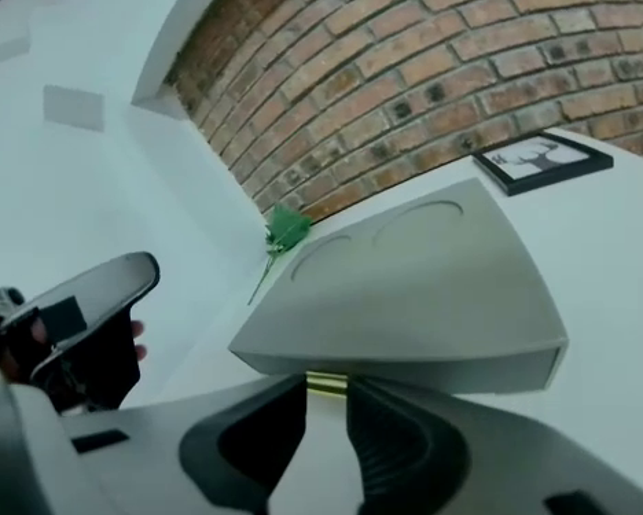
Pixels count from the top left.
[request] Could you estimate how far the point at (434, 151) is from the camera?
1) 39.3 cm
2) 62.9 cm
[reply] 1
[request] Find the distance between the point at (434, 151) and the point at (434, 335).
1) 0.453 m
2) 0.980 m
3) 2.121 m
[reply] 1
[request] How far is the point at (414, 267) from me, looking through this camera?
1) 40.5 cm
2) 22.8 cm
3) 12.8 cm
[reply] 3
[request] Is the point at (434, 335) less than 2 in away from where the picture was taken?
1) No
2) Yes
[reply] 1
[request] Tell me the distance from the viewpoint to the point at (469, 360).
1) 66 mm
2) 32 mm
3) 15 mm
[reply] 1
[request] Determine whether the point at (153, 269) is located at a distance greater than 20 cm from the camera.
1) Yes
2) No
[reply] 2
